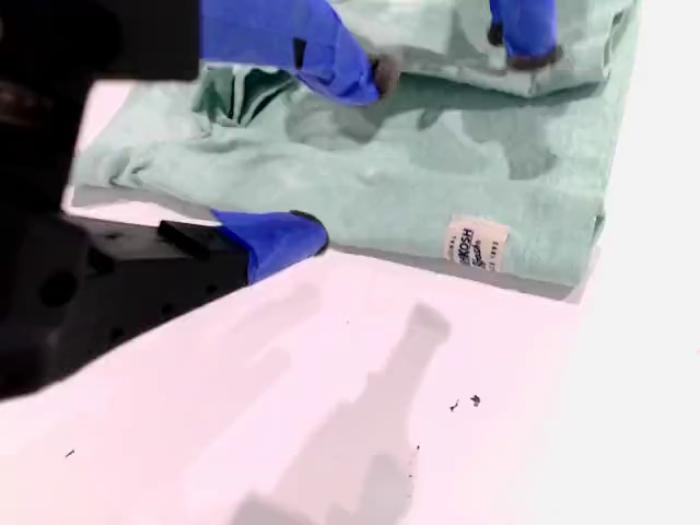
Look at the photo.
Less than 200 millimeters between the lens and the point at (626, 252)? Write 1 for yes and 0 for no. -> 1
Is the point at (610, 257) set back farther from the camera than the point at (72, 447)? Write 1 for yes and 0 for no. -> 0
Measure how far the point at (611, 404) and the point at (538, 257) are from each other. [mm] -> 46 millimeters.
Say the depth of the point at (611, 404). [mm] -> 123 millimeters.
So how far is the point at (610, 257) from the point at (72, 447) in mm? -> 227 millimeters.
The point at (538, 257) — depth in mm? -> 141 millimeters.
